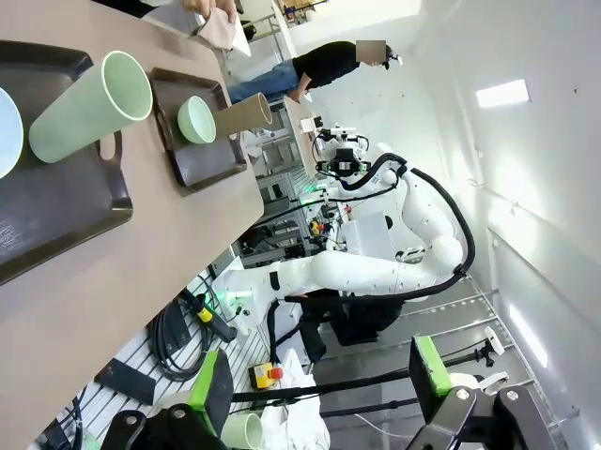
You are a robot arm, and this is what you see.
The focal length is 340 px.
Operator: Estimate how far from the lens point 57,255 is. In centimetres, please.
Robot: It's 32.9 centimetres away.
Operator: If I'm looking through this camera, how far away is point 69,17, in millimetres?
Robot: About 394 millimetres from the camera.
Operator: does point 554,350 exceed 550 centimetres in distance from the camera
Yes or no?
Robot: no
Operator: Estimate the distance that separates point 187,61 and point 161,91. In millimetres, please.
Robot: Just about 223 millimetres.
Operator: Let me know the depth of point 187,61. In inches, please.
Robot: Somewhere near 32.3 inches.
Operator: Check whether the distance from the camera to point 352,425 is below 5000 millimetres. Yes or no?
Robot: yes
